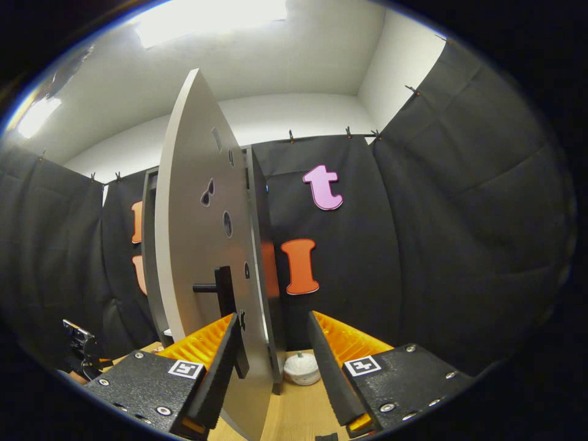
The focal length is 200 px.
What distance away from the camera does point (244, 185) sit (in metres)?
0.477

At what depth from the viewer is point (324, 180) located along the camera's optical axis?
3.276 ft

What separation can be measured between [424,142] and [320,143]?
23.55 inches

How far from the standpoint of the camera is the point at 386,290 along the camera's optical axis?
33.36 inches

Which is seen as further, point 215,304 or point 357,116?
point 357,116

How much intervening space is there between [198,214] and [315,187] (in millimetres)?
837

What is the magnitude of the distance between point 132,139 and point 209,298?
6.712ft

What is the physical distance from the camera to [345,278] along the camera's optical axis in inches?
34.59

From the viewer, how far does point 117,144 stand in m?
1.231

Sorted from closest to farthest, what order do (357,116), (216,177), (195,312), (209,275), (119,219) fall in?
(195,312) < (209,275) < (216,177) < (119,219) < (357,116)

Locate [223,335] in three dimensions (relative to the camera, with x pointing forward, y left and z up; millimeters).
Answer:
(103, 44, -87)

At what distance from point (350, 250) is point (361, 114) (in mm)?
1386

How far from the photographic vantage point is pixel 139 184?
958mm

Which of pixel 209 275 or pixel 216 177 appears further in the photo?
pixel 216 177

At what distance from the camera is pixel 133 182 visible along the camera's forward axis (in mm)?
952

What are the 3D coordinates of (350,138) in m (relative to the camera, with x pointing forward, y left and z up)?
(1.087, -0.359, 0.574)

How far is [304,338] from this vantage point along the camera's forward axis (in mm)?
812

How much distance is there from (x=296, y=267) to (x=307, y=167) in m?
0.588

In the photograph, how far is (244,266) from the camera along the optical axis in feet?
1.189

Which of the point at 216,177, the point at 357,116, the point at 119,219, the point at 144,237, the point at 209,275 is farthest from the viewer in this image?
the point at 357,116

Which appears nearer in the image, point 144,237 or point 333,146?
point 144,237

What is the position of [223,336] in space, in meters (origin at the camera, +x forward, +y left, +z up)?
(0.102, 0.044, -0.087)

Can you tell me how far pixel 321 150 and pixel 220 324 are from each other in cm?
109.6
